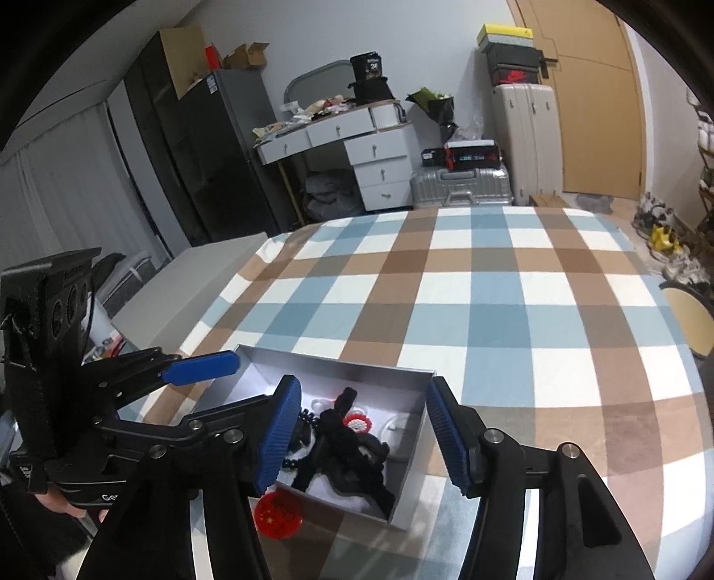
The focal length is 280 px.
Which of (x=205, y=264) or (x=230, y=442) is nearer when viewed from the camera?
(x=230, y=442)

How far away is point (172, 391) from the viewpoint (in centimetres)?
30.4

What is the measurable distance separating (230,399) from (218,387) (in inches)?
0.69

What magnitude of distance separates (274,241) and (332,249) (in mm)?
161

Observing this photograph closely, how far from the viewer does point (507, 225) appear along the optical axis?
1.303ft

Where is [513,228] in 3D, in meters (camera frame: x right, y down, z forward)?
(0.239, -0.132, 0.385)

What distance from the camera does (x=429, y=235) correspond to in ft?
1.41

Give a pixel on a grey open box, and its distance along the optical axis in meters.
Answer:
[415,469], 0.132 meters

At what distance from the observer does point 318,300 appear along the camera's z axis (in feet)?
1.22

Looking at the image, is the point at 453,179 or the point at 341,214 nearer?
the point at 453,179

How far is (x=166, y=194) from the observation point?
2.00 m

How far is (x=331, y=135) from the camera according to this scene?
1283 mm

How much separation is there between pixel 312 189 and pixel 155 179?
69.65 inches

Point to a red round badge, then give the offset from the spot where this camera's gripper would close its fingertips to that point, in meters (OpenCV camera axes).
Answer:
(279,515), offset (-0.066, 0.119, 0.028)

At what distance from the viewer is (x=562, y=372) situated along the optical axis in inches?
7.45

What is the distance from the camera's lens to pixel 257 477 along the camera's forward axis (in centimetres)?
6.1

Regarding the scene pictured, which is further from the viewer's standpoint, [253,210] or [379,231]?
[253,210]

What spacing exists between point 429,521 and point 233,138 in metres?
2.02

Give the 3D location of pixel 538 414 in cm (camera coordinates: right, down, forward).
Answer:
(13.5, 8.1, 17.2)
